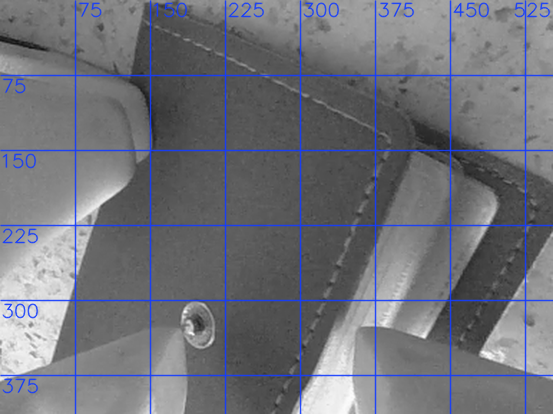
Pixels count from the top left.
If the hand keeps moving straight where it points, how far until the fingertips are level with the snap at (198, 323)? ~1.4 centimeters
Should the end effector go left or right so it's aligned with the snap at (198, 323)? left
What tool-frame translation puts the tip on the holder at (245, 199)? 0.4 centimeters to the left, 1.9 centimeters up, 1.8 centimeters forward
